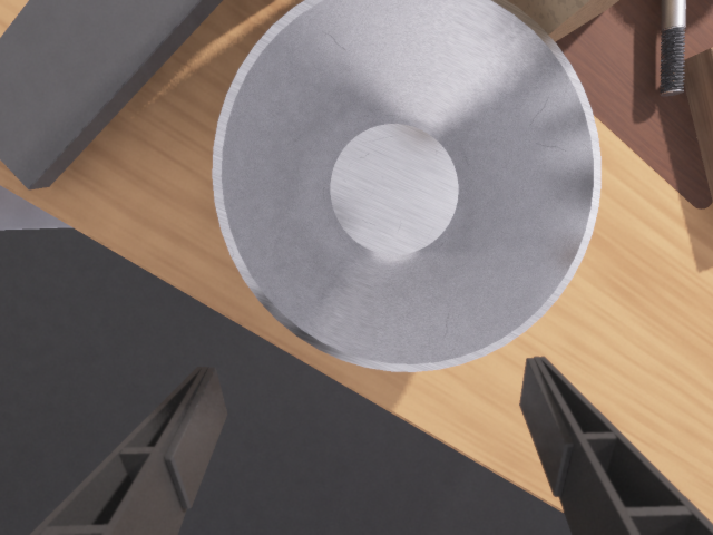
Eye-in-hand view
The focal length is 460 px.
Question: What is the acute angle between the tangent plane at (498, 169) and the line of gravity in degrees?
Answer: 35

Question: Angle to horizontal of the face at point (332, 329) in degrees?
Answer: 59

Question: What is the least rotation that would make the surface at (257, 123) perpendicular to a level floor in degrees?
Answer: 33

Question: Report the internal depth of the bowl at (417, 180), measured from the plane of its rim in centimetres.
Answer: 6

